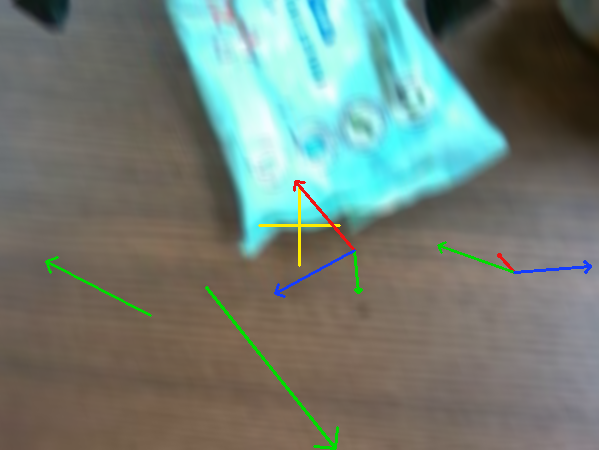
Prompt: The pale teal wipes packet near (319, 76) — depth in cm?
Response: Estimated at 16.0cm.

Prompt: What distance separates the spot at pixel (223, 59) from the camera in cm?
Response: About 16.7cm from the camera.

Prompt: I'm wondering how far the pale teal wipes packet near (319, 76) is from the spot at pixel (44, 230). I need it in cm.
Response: Around 11.1cm, point to point.

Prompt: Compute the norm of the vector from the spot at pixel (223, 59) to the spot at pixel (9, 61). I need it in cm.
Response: 8.8cm or so.

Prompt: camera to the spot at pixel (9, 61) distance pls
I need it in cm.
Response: Its depth is about 19.0cm.

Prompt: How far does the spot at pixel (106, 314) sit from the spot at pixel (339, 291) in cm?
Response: About 8.2cm.

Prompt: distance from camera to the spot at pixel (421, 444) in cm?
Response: About 18.5cm.

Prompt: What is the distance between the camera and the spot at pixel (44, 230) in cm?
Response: 18.8cm or so.

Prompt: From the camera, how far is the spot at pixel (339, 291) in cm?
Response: The camera is 18.7cm from the spot at pixel (339, 291).

